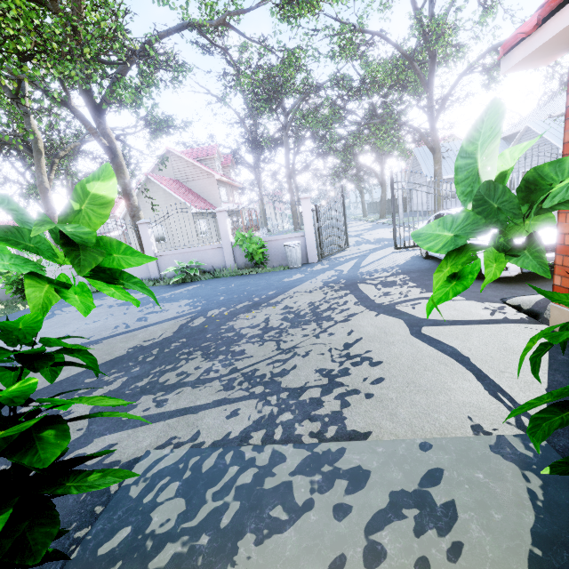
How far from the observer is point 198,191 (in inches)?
1086

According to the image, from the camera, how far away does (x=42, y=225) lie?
39.5 inches

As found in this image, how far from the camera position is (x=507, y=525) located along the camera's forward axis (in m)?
1.50

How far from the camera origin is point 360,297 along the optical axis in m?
6.08

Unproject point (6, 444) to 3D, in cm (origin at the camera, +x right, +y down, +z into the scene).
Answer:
(-78, 45, 80)

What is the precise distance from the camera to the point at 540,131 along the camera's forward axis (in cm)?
1912

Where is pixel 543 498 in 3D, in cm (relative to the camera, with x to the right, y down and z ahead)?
(146, 120, 160)

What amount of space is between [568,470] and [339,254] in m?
11.6

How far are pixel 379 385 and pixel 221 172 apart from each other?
29.9m

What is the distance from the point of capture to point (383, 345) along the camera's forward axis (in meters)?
3.89

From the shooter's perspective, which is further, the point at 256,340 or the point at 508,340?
the point at 256,340

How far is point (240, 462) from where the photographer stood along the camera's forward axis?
2.14 meters

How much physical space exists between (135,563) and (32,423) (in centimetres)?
131

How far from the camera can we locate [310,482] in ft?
6.23

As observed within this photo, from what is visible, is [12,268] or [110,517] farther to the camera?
[110,517]

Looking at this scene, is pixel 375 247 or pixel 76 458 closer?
pixel 76 458

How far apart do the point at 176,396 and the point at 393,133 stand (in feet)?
52.0

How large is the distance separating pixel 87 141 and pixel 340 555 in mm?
19999

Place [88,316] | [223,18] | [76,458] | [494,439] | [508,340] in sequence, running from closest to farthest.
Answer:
1. [76,458]
2. [494,439]
3. [508,340]
4. [88,316]
5. [223,18]

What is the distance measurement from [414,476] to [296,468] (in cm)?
78

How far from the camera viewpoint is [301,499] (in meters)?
1.79

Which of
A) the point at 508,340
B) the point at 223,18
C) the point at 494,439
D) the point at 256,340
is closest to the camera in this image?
the point at 494,439

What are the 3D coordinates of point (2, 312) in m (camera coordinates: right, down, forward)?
(-10.26, 1.02, 10.34)
